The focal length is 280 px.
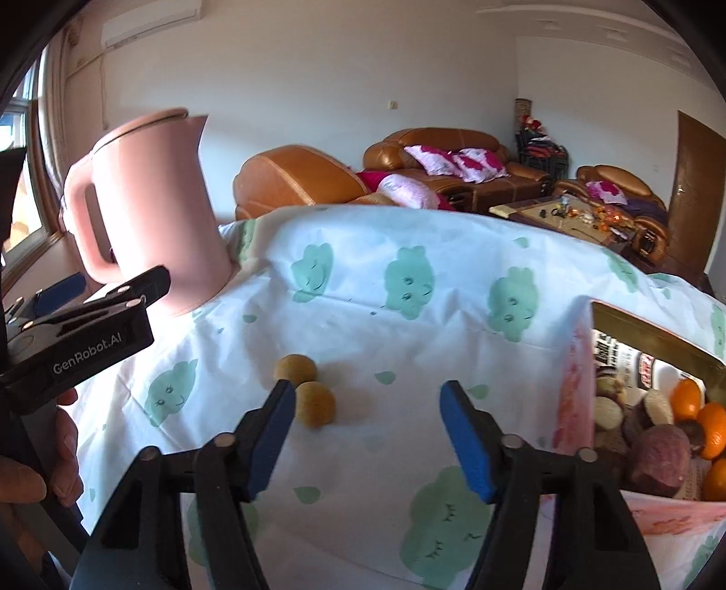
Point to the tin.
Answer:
[654, 344]

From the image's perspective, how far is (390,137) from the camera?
89.49 inches

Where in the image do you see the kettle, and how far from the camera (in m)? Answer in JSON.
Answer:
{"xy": [154, 218], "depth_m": 0.198}

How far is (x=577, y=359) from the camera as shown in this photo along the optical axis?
13.9cm

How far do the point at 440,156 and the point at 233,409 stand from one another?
7.825 ft

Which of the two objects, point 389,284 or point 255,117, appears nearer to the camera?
point 389,284

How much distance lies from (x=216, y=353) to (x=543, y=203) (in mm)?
2048

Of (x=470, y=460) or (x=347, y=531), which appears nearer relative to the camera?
(x=470, y=460)

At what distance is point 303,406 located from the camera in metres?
0.15

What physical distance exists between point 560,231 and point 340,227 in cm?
143.5

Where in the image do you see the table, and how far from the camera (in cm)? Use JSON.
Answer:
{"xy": [363, 327], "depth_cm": 22.4}

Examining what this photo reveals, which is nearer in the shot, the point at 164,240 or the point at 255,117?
the point at 164,240

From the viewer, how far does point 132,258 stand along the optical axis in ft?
0.68

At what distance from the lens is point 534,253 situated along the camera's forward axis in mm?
202

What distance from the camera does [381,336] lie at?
216 millimetres

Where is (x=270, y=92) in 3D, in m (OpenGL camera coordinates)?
(-0.733, 1.681, -1.539)

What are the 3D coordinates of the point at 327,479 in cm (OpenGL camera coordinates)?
(-2.0, -8.9, -12.9)

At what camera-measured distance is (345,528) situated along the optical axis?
0.11 metres

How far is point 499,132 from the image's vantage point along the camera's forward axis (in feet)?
9.80

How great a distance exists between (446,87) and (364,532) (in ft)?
11.60
